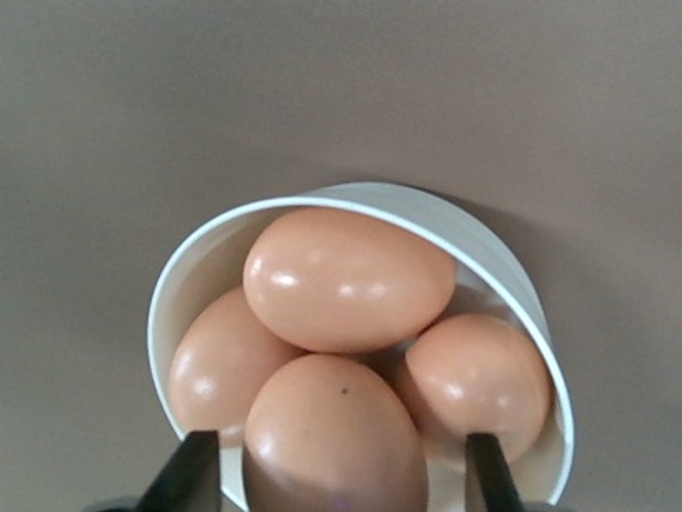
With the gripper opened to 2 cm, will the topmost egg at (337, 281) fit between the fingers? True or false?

False.

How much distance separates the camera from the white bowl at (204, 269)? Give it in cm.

18.3 cm.

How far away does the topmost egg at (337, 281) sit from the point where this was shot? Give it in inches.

6.0 in.

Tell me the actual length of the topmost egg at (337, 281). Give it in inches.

2.0 in.

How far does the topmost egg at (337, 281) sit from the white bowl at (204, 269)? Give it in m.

0.050 m.

